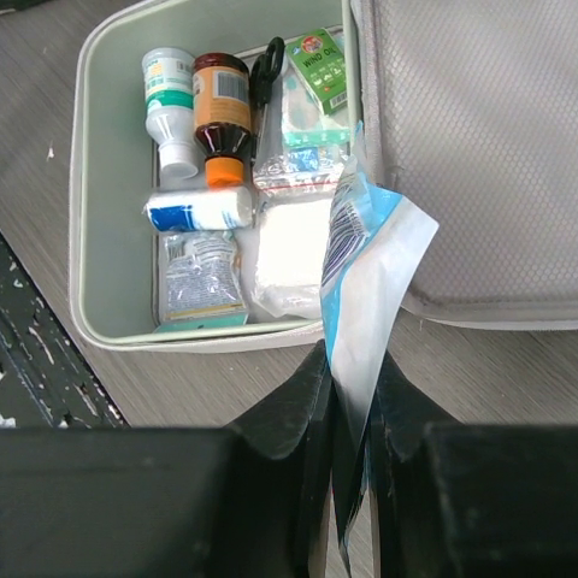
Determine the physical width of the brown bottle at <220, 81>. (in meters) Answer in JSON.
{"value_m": 0.042}
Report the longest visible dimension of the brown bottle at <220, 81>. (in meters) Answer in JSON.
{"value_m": 0.104}
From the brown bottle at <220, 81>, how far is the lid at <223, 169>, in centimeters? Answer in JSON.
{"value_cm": 6.8}
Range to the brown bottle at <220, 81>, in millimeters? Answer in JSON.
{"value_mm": 361}
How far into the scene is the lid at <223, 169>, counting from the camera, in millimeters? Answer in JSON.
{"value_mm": 360}
